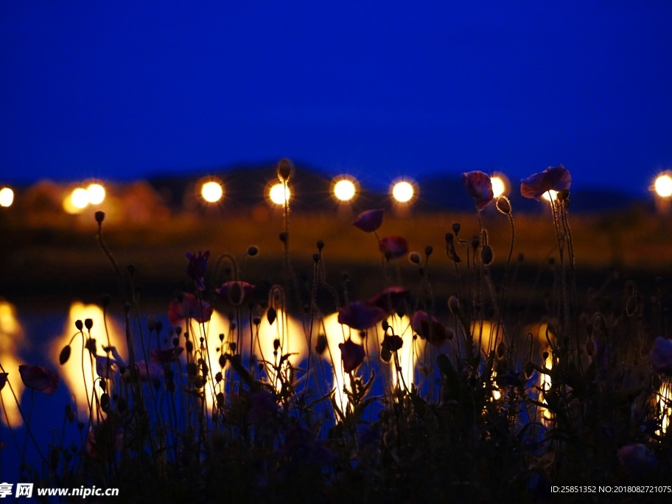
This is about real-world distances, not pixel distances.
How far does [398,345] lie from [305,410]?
1.01ft

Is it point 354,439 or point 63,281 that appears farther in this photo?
point 63,281

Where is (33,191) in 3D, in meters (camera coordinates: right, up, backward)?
(-19.19, 3.86, -51.73)

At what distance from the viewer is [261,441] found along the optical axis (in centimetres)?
205

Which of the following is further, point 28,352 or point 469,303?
point 28,352

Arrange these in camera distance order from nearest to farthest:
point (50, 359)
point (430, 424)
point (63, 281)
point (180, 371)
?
point (430, 424)
point (180, 371)
point (50, 359)
point (63, 281)

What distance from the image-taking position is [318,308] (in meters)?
2.18

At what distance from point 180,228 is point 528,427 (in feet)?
92.8

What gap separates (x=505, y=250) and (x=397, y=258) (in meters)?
23.7

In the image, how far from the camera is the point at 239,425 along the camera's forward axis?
2121 mm

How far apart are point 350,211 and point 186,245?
42.0 ft

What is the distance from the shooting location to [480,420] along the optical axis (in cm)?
205

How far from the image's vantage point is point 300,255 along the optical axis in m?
22.0

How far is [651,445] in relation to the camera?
2.23 metres

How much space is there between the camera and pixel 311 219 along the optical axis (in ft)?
112

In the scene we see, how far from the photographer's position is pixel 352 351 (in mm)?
2154

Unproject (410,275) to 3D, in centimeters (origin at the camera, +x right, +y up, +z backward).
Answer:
(148, -46, -1627)

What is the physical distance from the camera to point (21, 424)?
4639mm

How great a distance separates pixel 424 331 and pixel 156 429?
2.78 feet

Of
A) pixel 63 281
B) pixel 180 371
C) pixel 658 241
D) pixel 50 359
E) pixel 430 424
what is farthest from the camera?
pixel 658 241

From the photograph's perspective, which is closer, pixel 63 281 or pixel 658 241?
pixel 63 281

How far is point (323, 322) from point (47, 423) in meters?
3.36

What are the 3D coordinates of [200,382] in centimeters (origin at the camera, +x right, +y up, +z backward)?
(-35, -33, -209)
